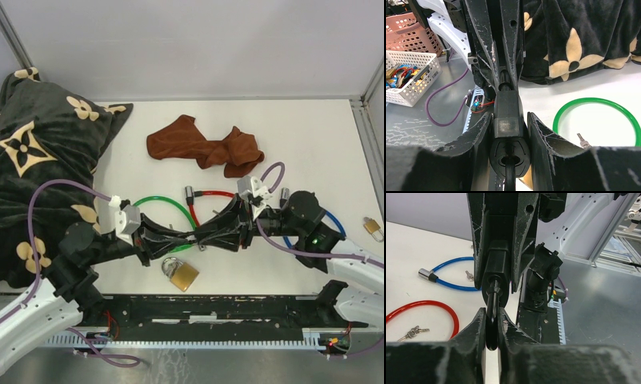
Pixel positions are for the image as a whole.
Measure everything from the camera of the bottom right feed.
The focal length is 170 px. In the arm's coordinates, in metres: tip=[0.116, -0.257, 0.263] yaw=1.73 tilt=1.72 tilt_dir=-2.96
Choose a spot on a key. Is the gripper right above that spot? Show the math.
Key: pixel (413, 332)
Where the gripper would land: (492, 310)
Error right in the image ≈ -0.157 m
Error up in the image ≈ 0.126 m, ignoring height (the point only appears below the landing spot because of the viewpoint)
Image right, in the arm's axes = (cos(yaw), sin(yaw)) = (cos(1.73), sin(1.73)) = (-0.159, 0.987)
Image up, in the arm's axes = (-sin(yaw), cos(yaw)) = (-0.987, -0.159)
Move = error right × image right + error up × image up = -0.157 × (-0.159, 0.987) + 0.126 × (-0.987, -0.159) = (-0.099, -0.175) m
New position = tip + move = (0.116, -0.257) + (-0.099, -0.175) = (0.017, -0.432) m
Distance to move = √((-0.099)² + (-0.175)²) = 0.201 m
Lined up (within 0.02 m)? 0.201 ≥ 0.02, so no
